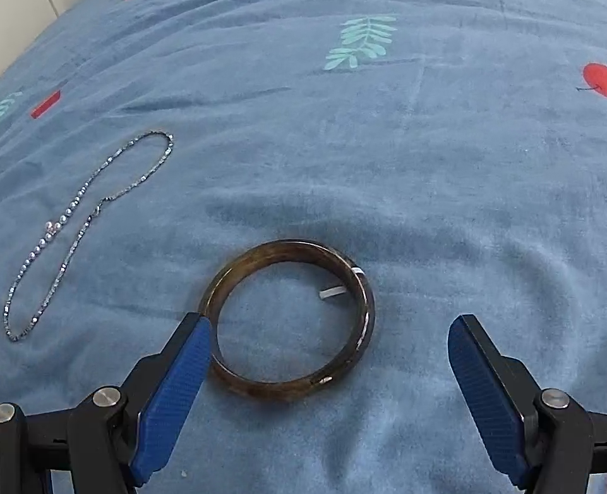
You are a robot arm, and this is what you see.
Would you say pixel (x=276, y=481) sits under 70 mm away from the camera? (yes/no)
no

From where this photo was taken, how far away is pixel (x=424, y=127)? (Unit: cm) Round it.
approximately 21 cm

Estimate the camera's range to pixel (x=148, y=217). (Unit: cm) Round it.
approximately 21 cm

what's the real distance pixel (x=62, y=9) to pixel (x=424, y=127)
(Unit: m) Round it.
approximately 1.54 m

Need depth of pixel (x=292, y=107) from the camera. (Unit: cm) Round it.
approximately 24 cm

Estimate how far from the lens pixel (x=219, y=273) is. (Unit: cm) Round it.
approximately 18 cm

